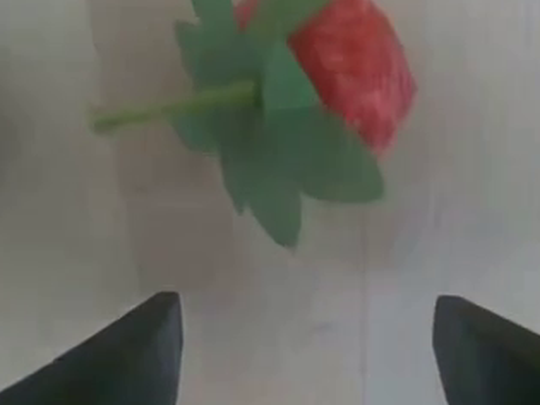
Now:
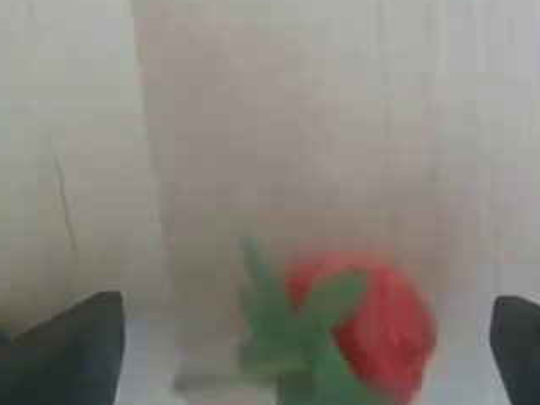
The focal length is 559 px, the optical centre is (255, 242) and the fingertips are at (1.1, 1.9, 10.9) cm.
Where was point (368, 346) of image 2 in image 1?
[332, 66]
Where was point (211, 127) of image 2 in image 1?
out of view
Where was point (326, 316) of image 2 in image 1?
[281, 25]
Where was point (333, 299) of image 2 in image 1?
[291, 7]
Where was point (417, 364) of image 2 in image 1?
[391, 102]
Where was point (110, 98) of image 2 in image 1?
out of view
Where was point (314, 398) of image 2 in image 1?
[265, 138]
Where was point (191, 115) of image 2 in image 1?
out of view
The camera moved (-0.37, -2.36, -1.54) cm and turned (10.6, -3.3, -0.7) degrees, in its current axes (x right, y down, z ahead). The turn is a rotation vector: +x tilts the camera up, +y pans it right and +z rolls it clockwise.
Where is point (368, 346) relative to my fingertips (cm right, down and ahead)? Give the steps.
Same point in image 1: (332, 66)
Lens distortion: small
Corrected for the turn = (332, 66) rotated by (-10.6, 3.3, 0.7) degrees = (363, 175)
Parallax in y = 175 − 346 = -171 px
Pixels from centre = 175 − 242 = -67 px
Depth = (focal length × move down − pixels from centre × move ahead) ÷ parallax = (559 × (-2.36) − (-67) × (-1.54)) ÷ (-171) = (-1319.24 − 103.18) ÷ (-171) = -1422.42 ÷ (-171) = 8.3 cm
Right of the camera = (x − centre x) × depth ÷ focal length = (368 − 255) × 8.3 ÷ 559 = 1.7 cm
Down from the camera = (y − centre y) × depth ÷ focal length = (346 − 242) × 8.3 ÷ 559 = 1.5 cm
Offset = (right, down, depth) − fingertips = (1.7, 1.5, 8.3) − (1.1, 1.9, 10.9) = (0.6, -0.4, -2.6) cm
Would closing now pinch that exact spot? maybe
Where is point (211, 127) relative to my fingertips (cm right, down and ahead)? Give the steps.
Same point in image 1: out of view, so can't triangulate
Depth ≈ 10.6 cm
Right of the camera = (x − centre x) × depth ÷ focal length = (211 − 255) × 10.6 ÷ 559 = -0.8 cm
Down from the camera = (y − centre y) × depth ÷ focal length = (127 − 242) × 10.6 ÷ 559 = -2.2 cm
Offset = (right, down, depth) − fingertips = (-0.8, -2.2, 10.6) − (1.1, 1.9, 10.9) = (-1.9, -4.1, -0.3) cm
Would closing now pinch that exact spot? no
